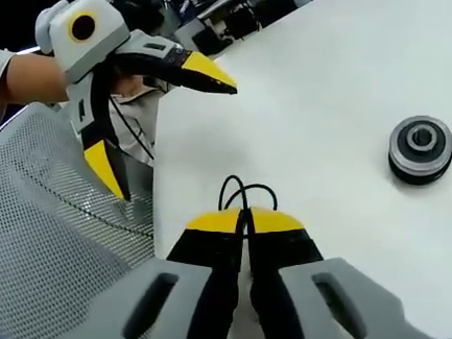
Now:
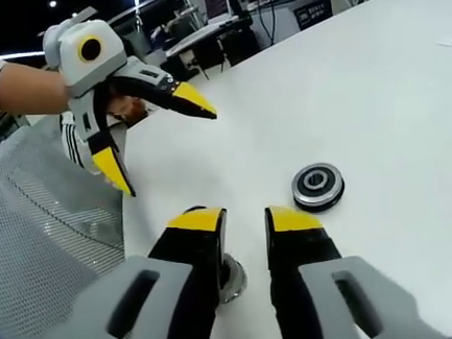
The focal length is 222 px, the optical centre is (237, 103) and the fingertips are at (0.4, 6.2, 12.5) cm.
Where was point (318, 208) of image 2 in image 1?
[422, 179]
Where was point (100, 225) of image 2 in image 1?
[135, 204]
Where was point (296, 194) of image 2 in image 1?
[397, 157]
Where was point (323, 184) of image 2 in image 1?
[432, 144]
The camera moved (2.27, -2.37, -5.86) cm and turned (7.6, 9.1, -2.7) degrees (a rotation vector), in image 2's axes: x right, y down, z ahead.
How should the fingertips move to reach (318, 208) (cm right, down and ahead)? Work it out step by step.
Same point in image 1: (422, 179)
Lens distortion: too large to triangulate
Depth: about 14.8 cm
Right of the camera: about 6.2 cm
Down from the camera: about 8.1 cm
From the fingertips = (right, down, depth) - fingertips = (6.2, 8.1, 14.8) - (0.4, 6.2, 12.5) = (5.8, 1.9, 2.3) cm
Would closing now pinch that exact spot? no
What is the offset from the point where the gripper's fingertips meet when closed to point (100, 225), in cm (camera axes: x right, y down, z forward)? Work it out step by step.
Same point in image 1: (135, 204)
Lens distortion: too large to triangulate
Depth: about 20.4 cm
Right of the camera: about -16.9 cm
Down from the camera: about 15.1 cm
From the fingertips = (right, down, depth) - fingertips = (-16.9, 15.1, 20.4) - (0.4, 6.2, 12.5) = (-17.3, 8.9, 7.9) cm
Would closing now pinch that exact spot? no
